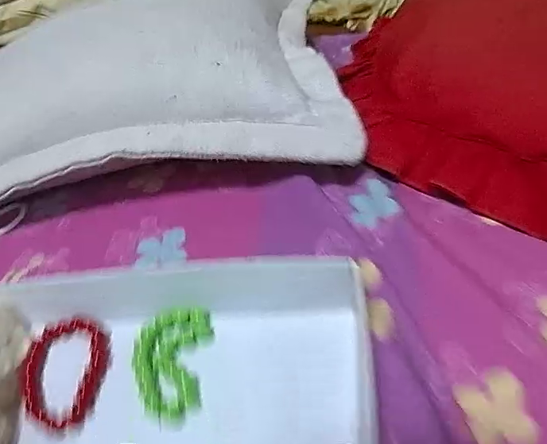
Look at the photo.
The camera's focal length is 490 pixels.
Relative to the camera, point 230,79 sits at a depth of 31.2 centimeters.
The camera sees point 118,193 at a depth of 35.9 centimeters.
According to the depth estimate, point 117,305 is 25.0 centimeters from the camera.
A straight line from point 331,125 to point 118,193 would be 16.7 centimeters long.
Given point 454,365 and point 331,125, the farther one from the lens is point 331,125.
